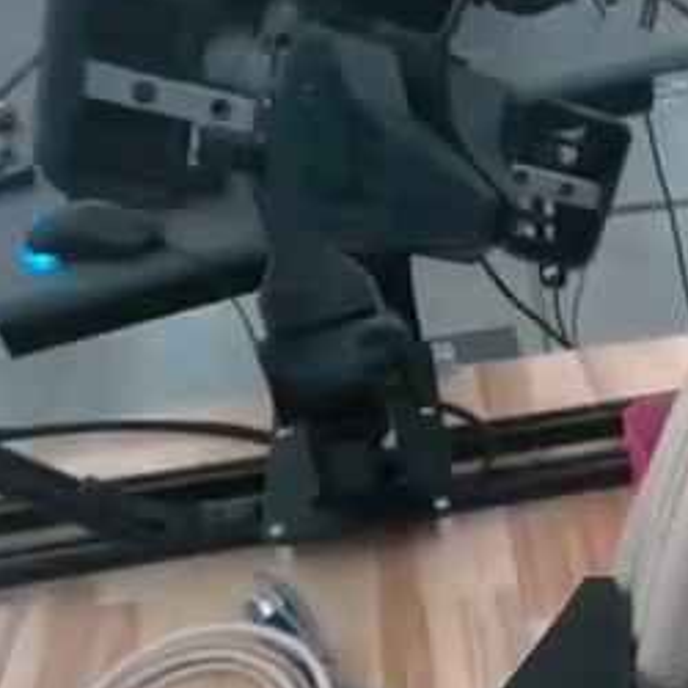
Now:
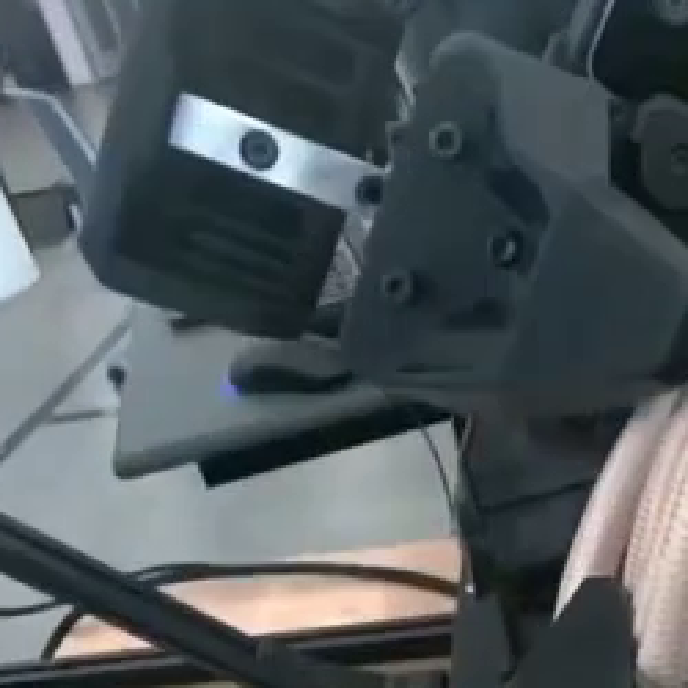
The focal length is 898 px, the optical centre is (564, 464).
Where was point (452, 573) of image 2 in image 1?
[266, 425]
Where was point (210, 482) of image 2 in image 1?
[14, 352]
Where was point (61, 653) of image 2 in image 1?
out of view
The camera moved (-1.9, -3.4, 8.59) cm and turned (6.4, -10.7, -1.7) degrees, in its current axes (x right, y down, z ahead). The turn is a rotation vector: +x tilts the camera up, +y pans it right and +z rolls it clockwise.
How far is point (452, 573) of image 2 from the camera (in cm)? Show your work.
Same point in image 1: (266, 425)
Lens distortion: small
Corrected for the turn = (266, 425) rotated by (-6.4, 10.7, 1.7) degrees = (443, 519)
Shift in y = 519 - 573 = -54 px
Pixels from centre = 519 - 464 = 55 px
Depth = (focal length * move down - pixels from centre * move ahead) / shift = (898 * (-3.4) - 55 * 8.59) / (-54) = (-3053.2 - 472.45) / (-54) = -3525.65 / (-54) = 65.3 cm
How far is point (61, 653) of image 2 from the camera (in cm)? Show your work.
Same point in image 1: out of view, so can't triangulate
Estimated depth ~ 62.1 cm
